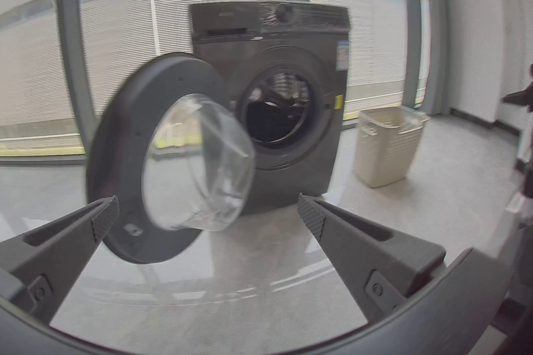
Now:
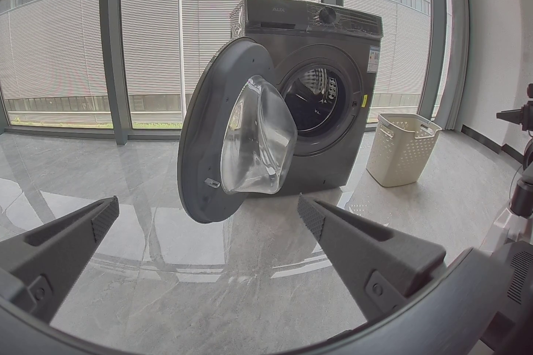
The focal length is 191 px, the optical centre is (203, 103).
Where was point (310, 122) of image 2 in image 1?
[281, 131]
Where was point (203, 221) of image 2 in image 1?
[144, 259]
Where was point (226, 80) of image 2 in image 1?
[133, 111]
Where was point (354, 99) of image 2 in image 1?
[326, 102]
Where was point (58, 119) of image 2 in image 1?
[35, 145]
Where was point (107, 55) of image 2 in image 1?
[72, 78]
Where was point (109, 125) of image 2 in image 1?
[83, 149]
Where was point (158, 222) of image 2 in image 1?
hidden
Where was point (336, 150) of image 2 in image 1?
[314, 158]
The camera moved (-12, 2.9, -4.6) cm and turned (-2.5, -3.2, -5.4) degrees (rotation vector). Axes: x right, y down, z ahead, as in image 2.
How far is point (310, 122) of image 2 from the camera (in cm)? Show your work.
Match in image 1: (281, 131)
Lens distortion: too large to triangulate
Depth by eye ≈ 78.6 cm
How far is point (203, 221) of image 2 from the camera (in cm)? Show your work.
Match in image 1: (144, 259)
Lens distortion: too large to triangulate
Depth by eye ≈ 34.9 cm
